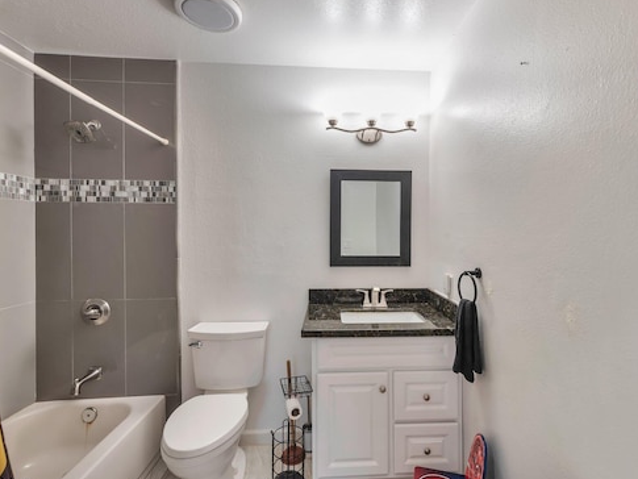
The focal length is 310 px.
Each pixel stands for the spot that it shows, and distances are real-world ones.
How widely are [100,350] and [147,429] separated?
0.58m

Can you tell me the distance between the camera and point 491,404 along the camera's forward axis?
4.09ft

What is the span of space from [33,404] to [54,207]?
1.17 metres

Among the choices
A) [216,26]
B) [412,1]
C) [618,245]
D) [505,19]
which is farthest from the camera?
[216,26]

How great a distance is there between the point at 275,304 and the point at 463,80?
171 centimetres

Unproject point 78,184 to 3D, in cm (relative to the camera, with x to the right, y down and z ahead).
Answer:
(-144, -34, 209)

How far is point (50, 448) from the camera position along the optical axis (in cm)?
197

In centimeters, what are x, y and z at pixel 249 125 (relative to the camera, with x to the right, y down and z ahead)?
(-43, -75, 207)

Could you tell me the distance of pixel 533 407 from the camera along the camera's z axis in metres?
0.97

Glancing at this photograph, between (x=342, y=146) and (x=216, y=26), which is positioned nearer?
(x=216, y=26)

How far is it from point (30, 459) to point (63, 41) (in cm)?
231

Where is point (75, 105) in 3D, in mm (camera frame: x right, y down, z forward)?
(-1446, -818, 2064)

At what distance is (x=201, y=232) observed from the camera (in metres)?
2.11

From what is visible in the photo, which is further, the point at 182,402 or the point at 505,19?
the point at 182,402

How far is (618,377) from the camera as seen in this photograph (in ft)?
2.13

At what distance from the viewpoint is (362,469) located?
1.55m

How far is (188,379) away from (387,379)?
1314mm

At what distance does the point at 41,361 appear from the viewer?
6.92ft

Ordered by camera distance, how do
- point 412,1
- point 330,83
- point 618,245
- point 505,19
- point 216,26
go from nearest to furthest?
point 618,245
point 505,19
point 412,1
point 216,26
point 330,83

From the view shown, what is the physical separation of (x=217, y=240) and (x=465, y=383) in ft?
5.52

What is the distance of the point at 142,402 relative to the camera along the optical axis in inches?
80.3

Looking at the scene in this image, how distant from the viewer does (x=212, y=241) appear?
6.93 feet

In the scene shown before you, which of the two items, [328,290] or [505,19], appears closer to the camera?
[505,19]
